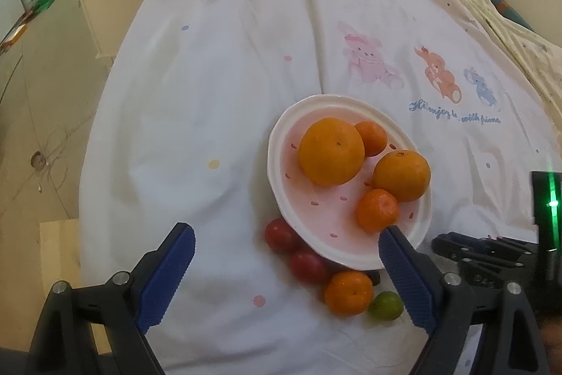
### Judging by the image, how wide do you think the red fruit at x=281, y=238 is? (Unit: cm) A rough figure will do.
Approximately 3 centimetres.

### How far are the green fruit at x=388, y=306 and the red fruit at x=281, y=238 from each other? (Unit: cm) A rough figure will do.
It comes to 12 centimetres.

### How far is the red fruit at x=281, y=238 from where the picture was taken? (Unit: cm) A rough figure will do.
Somewhere near 19 centimetres.

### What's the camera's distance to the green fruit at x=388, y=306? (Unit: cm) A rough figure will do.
Estimated at 18 centimetres.

